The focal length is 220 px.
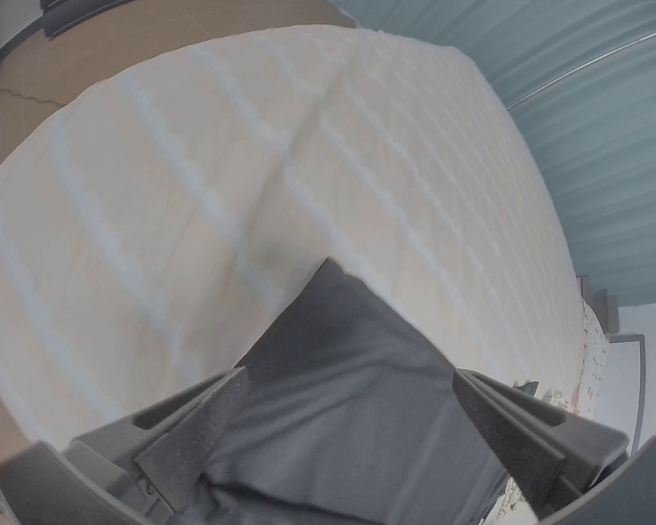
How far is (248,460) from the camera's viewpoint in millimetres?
123

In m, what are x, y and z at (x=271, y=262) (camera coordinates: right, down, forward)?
(-0.044, 0.000, 0.170)

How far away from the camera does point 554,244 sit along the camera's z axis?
1.959 feet

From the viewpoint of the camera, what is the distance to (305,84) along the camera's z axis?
8.31 inches

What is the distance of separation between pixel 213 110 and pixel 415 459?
0.400 m

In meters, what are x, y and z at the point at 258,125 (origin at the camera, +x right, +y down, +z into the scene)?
(-0.065, -0.125, 0.183)

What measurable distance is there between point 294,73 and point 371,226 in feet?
0.642

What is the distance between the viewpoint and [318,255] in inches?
7.39

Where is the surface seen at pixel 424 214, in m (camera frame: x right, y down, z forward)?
(0.116, -0.059, 0.255)

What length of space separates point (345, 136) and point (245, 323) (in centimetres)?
21.3

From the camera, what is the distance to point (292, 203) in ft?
0.615

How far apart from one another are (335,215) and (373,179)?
69 millimetres

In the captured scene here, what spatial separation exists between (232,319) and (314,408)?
9.0cm

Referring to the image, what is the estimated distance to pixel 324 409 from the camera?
0.156 metres

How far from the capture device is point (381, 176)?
0.239 metres

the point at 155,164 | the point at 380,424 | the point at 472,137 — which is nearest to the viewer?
the point at 155,164

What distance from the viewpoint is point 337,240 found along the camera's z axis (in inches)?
7.83

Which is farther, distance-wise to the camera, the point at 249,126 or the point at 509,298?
the point at 509,298

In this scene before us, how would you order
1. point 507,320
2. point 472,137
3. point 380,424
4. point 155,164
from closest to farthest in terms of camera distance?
point 155,164
point 380,424
point 507,320
point 472,137

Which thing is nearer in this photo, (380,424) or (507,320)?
(380,424)

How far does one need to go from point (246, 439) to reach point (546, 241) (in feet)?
2.945

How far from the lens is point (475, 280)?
27.9cm

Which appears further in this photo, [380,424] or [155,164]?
[380,424]
